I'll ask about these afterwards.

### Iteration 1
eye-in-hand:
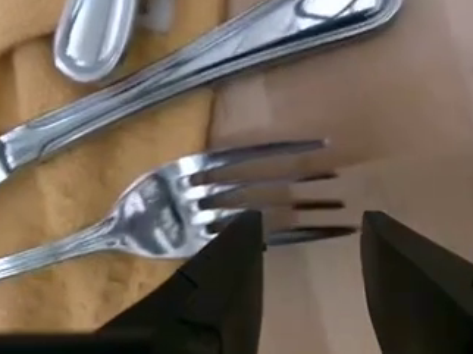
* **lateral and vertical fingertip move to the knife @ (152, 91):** Left 41 millimeters, up 26 millimeters
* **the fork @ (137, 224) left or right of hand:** Left
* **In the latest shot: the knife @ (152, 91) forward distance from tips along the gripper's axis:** 28 millimeters

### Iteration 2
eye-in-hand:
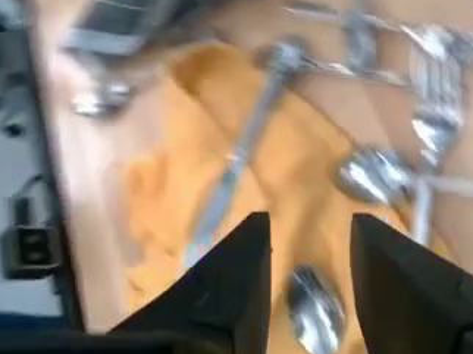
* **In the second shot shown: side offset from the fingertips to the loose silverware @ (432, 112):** Right 96 millimeters

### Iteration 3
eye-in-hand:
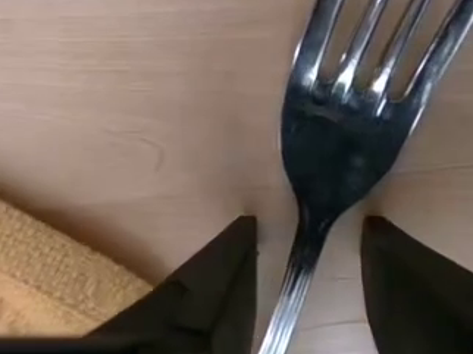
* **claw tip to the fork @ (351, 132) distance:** 28 millimeters
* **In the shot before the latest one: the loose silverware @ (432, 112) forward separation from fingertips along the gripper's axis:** 205 millimeters
